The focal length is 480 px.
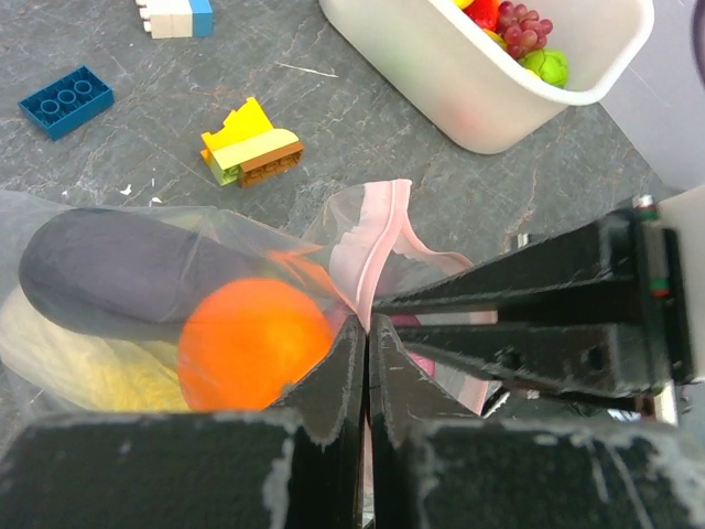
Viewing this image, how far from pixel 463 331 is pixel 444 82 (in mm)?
354

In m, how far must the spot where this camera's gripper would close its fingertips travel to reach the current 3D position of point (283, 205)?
0.328

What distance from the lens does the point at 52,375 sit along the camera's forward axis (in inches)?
13.69

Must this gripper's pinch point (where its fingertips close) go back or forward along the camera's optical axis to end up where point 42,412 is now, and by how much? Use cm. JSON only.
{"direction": "forward", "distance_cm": 20.0}

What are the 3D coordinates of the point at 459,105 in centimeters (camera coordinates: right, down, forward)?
(10.9, -16.2, 47.9)

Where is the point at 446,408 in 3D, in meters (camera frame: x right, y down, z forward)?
(0.016, 0.024, 0.079)

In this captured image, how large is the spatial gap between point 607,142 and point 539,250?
1.893 ft

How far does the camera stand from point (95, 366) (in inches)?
13.03

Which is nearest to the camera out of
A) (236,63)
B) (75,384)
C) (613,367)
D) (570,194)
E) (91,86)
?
(613,367)

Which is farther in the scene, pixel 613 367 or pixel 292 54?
pixel 292 54

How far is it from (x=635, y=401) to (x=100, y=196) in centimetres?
41.4

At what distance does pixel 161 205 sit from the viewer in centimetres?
42.5

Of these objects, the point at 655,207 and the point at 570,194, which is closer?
the point at 655,207

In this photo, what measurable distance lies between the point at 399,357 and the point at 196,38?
1.601 feet

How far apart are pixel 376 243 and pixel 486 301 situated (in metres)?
0.051

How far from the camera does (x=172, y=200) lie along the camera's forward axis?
1.409 feet

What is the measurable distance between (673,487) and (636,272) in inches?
5.43

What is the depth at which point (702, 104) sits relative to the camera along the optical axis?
60.5 cm

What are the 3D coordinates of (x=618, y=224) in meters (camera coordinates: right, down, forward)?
(0.086, -0.013, 0.150)

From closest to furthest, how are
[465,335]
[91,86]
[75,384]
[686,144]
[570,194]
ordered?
[465,335]
[75,384]
[91,86]
[570,194]
[686,144]

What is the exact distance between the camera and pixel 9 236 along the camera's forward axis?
0.378 meters

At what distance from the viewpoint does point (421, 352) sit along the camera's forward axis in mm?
200

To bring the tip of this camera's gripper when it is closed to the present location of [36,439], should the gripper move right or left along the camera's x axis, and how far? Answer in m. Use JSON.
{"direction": "left", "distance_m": 0.027}

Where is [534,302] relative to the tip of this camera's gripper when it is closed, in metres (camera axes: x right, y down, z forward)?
(0.064, -0.005, 0.027)

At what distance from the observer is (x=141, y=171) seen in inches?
16.89

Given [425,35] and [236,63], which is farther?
[236,63]

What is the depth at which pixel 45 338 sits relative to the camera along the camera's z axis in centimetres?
35.4
